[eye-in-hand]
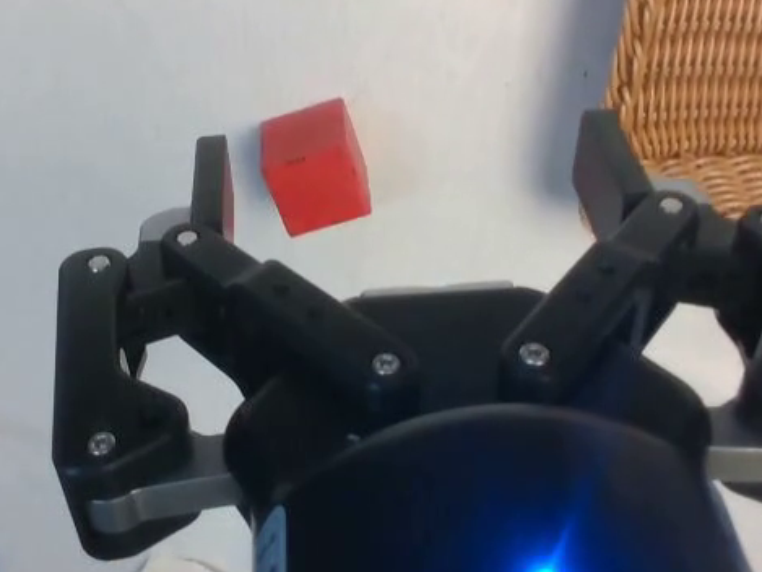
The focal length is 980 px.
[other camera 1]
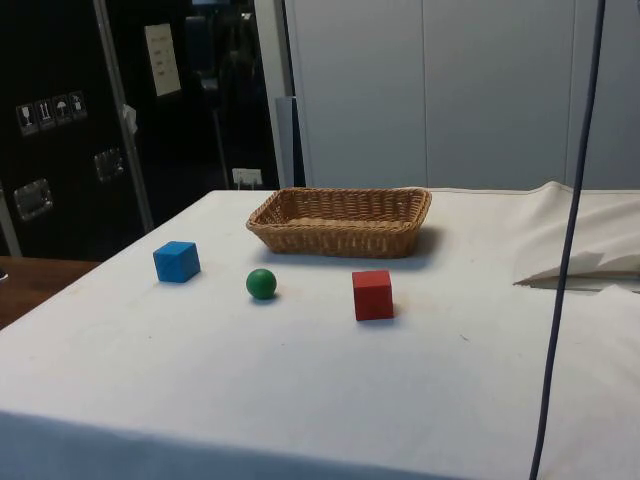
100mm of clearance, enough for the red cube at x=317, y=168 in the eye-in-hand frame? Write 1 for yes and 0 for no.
1
